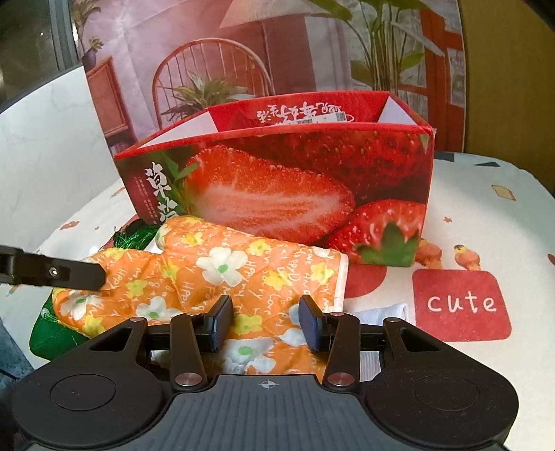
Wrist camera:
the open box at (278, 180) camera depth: 21cm
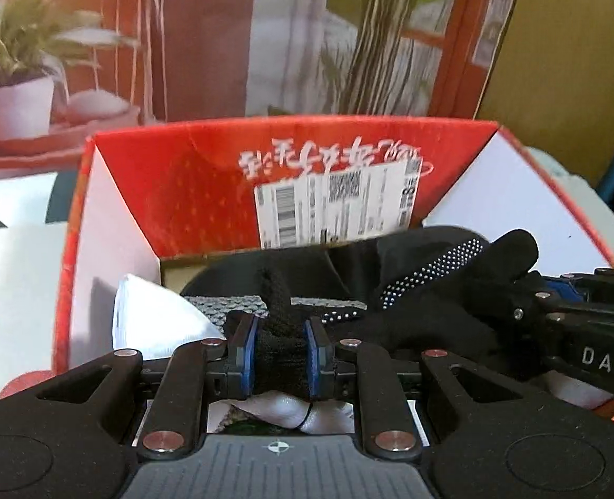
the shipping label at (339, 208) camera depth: 29cm
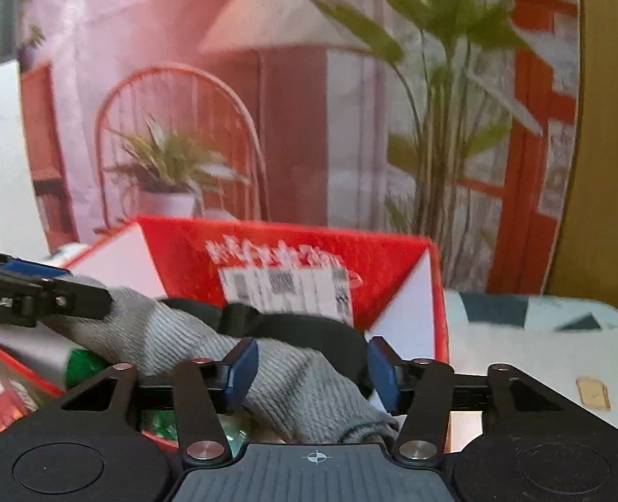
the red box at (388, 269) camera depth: 32cm
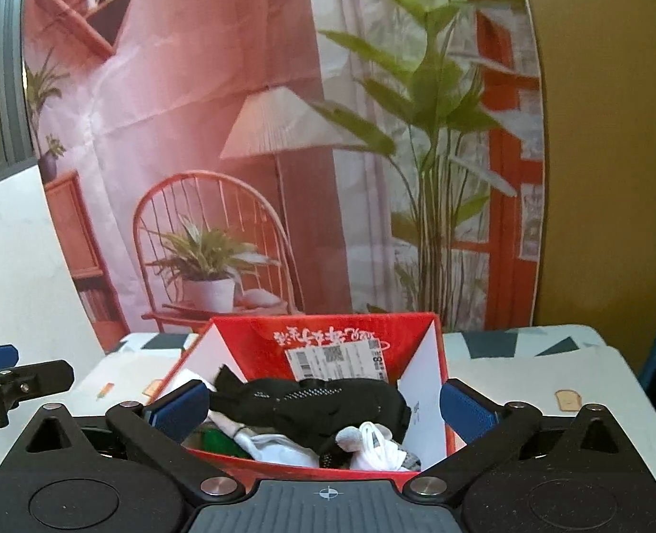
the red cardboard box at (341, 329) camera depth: 46cm
